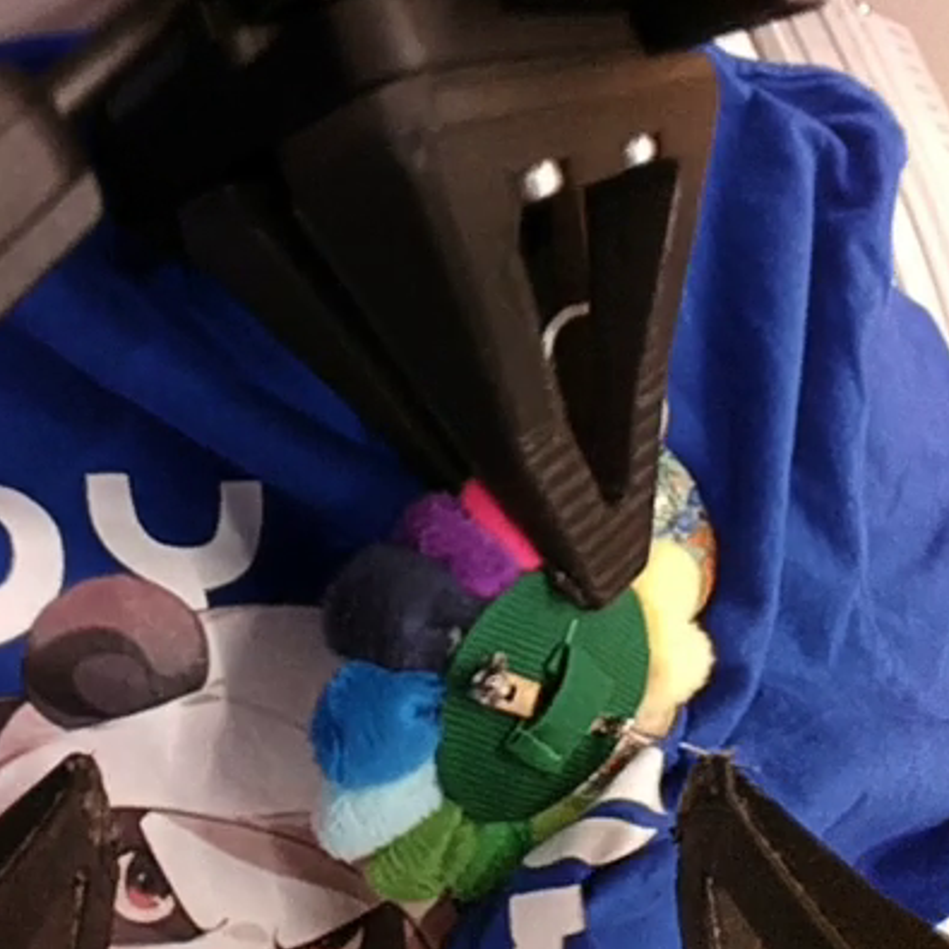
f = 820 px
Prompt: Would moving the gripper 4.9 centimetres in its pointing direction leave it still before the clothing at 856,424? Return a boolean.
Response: True

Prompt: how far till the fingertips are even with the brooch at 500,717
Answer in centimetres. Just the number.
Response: 1.3

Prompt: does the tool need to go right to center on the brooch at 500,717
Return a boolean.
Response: True

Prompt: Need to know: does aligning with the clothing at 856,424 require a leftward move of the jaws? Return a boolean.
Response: False

